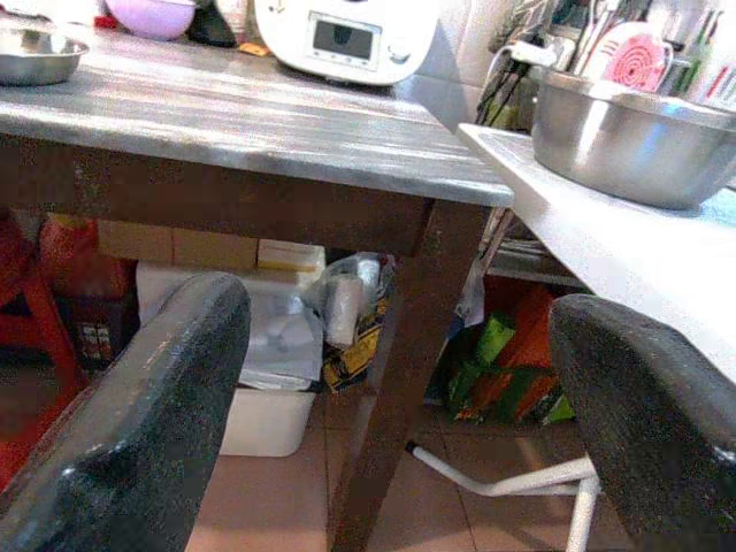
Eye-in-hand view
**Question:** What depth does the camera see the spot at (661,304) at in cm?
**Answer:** 31.5

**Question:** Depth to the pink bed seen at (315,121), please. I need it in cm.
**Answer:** No pink bed visible.

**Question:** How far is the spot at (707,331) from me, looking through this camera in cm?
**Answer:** 28.1

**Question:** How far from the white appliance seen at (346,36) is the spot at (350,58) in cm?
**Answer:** 3.7

